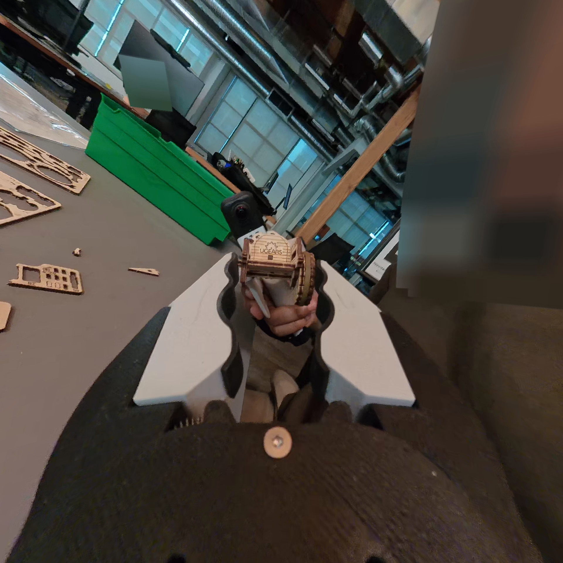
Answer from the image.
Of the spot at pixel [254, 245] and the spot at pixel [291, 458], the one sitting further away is the spot at pixel [254, 245].
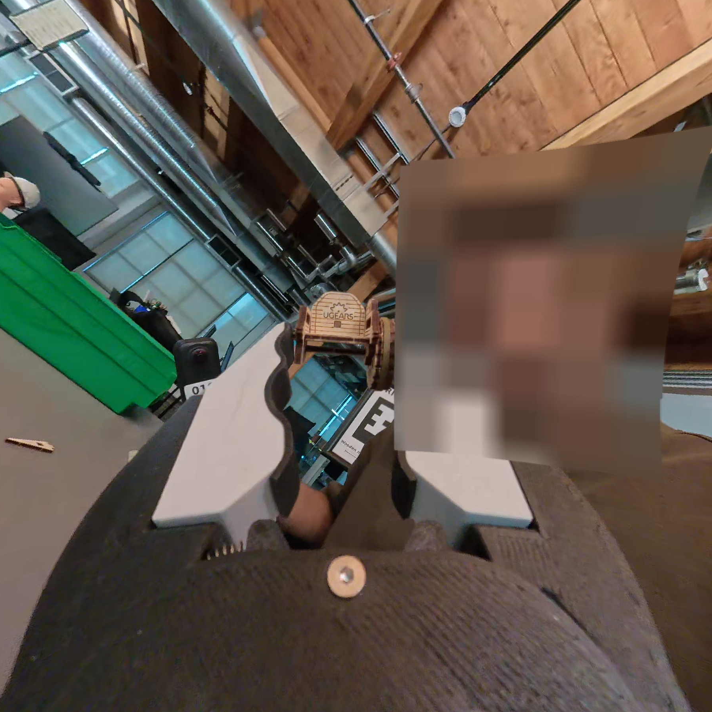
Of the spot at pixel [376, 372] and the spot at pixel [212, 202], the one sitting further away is the spot at pixel [212, 202].
